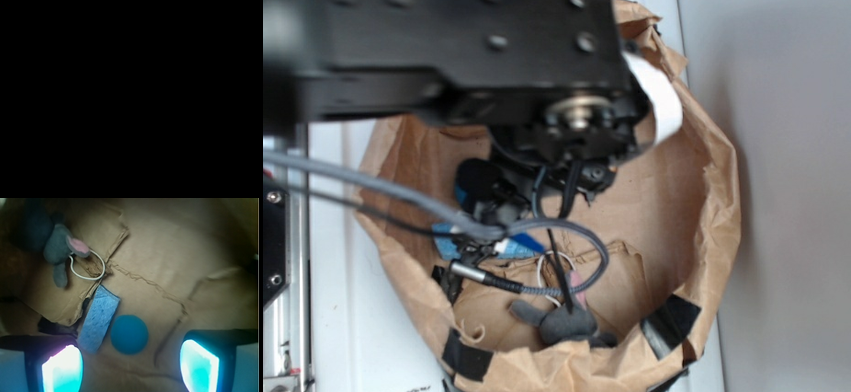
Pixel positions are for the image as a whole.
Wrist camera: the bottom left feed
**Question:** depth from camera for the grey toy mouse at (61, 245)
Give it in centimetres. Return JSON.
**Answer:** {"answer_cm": 12.2}

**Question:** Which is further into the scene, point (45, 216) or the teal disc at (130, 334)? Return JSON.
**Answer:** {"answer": "teal disc at (130, 334)"}

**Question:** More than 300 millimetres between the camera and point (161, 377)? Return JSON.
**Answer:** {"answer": false}

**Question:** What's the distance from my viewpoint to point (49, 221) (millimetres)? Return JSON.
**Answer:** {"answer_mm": 118}

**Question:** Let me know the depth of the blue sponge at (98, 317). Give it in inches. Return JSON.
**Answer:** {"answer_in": 5.5}

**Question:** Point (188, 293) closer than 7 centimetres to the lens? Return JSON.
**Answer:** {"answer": false}

